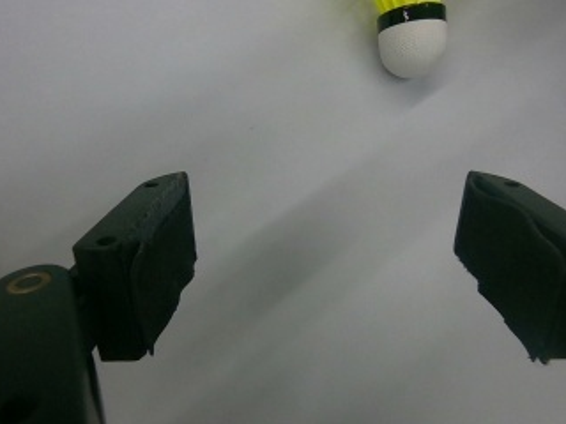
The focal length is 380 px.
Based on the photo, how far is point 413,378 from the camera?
0.468 feet

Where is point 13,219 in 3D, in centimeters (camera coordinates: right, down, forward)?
(-9.8, 0.3, 14.3)

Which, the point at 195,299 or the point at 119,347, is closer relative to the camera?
the point at 119,347

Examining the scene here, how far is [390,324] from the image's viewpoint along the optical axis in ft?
0.477

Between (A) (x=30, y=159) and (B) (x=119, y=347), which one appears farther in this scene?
(A) (x=30, y=159)

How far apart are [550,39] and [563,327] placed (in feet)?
0.517

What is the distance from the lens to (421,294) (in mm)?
148

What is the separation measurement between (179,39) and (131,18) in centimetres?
2.1

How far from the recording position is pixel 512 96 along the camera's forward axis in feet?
0.537

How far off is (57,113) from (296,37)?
0.327ft

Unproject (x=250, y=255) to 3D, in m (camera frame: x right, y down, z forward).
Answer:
(-0.012, 0.016, 0.146)

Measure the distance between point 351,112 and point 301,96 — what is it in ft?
0.071

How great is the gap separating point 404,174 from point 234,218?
2.79 inches

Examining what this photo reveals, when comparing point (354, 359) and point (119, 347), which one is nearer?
point (119, 347)

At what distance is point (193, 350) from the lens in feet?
0.458

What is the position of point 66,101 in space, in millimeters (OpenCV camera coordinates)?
(-84, -43, 151)

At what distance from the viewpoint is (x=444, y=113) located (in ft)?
0.526

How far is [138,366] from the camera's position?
0.451 ft

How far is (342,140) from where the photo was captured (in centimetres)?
15.6

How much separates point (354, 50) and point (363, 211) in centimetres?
7.0

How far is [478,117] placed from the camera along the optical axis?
6.34 inches
